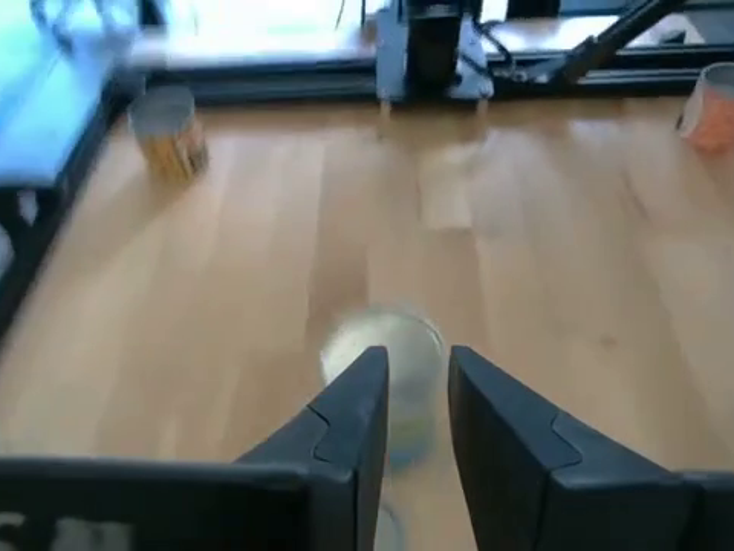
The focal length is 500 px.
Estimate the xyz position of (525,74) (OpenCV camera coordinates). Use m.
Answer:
(0.178, -0.226, 0.555)

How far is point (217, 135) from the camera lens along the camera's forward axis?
54.5 cm

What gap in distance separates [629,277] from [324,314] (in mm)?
252

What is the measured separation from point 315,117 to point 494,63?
21.5 centimetres

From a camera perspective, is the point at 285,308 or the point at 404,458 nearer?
the point at 404,458

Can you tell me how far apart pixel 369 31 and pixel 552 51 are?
0.753ft

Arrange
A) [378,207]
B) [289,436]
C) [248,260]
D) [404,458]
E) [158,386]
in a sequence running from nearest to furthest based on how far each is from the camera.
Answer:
[289,436] → [404,458] → [158,386] → [248,260] → [378,207]

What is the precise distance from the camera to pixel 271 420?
34.6cm

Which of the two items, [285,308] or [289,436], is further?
[285,308]

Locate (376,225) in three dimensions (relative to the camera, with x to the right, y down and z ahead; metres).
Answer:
(0.009, -0.045, 0.454)

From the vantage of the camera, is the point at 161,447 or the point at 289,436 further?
the point at 161,447

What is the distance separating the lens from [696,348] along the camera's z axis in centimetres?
36.4

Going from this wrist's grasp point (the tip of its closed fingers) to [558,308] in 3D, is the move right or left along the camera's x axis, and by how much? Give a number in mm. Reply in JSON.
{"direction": "right", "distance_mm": 142}

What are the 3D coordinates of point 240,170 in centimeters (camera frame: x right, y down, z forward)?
(-12.9, -10.7, 50.8)

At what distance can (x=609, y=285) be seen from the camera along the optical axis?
40.2 cm

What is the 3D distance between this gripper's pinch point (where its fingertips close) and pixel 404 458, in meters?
0.24

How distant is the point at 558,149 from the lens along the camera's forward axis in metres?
0.51

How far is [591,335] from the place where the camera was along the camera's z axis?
0.38 meters

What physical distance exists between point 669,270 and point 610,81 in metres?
0.26

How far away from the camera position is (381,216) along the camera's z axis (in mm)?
460

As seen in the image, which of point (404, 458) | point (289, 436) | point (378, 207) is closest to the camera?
point (289, 436)

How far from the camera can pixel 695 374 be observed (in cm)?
35.1

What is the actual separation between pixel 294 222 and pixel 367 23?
348mm

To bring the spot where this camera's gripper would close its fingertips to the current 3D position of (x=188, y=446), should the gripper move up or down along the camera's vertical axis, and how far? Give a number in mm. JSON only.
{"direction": "down", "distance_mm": 97}

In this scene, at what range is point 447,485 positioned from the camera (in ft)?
1.03

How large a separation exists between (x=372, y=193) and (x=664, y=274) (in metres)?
0.26

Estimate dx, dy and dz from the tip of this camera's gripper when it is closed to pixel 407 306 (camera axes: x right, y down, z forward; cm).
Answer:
(2.2, 0.5, 28.9)
